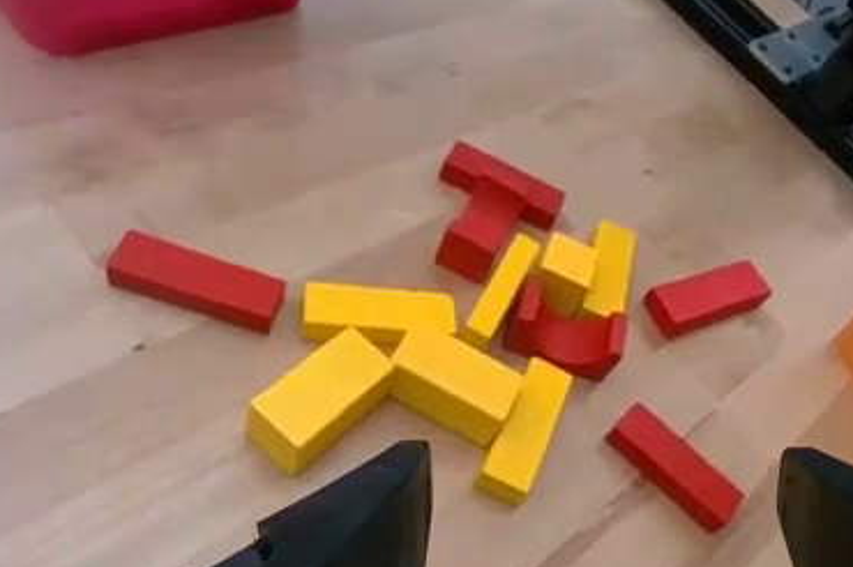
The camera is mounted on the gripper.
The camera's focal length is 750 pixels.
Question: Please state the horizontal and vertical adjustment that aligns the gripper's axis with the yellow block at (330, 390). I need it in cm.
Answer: Left: 10.0 centimetres, down: 7.1 centimetres.

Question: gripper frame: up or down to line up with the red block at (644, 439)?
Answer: Down.

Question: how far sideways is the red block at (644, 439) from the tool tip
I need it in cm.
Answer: Right: 4.6 centimetres.

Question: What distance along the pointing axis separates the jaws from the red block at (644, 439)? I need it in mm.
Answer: 256 millimetres.

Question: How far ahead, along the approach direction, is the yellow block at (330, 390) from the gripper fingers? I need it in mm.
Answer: 205 millimetres.

